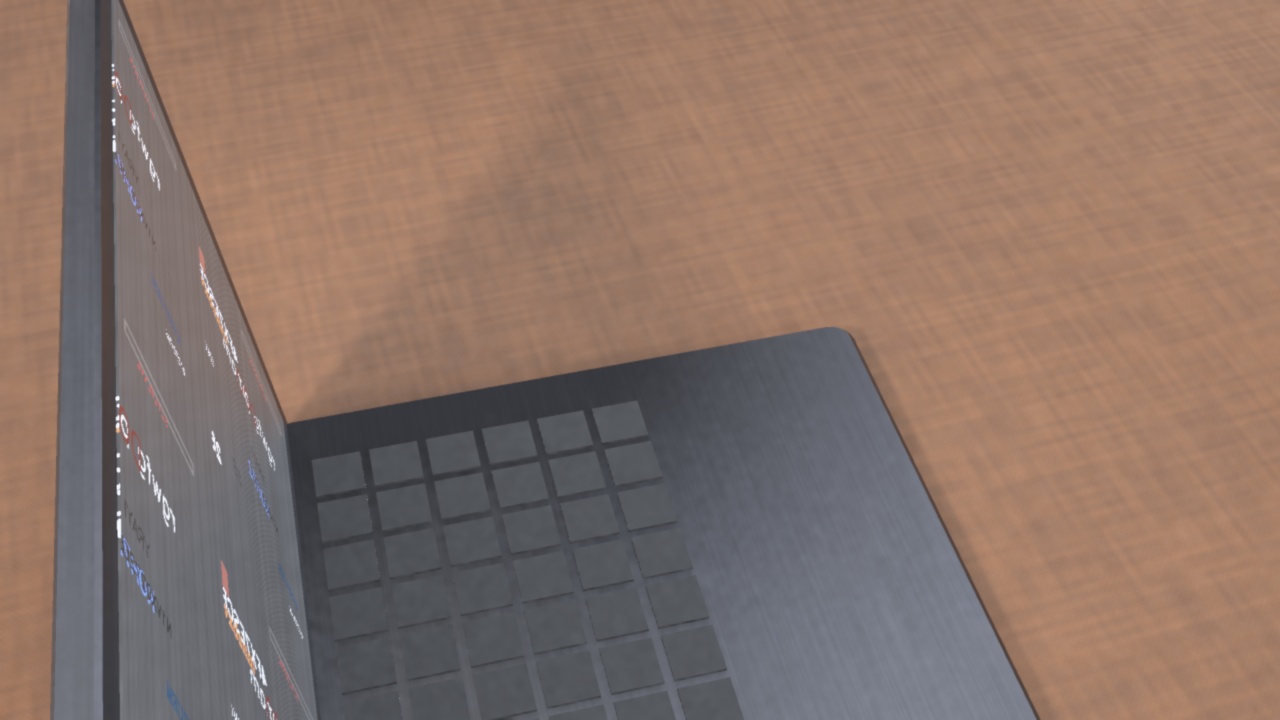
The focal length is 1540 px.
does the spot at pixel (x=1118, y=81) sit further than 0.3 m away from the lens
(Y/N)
Y

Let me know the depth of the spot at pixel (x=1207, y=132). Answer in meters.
0.655

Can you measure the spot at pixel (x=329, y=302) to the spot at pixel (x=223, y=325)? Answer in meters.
0.147

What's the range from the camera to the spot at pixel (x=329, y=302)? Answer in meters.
0.583

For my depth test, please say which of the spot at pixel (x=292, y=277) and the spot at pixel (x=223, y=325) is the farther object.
spot at pixel (x=292, y=277)

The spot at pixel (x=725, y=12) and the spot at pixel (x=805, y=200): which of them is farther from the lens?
spot at pixel (x=725, y=12)

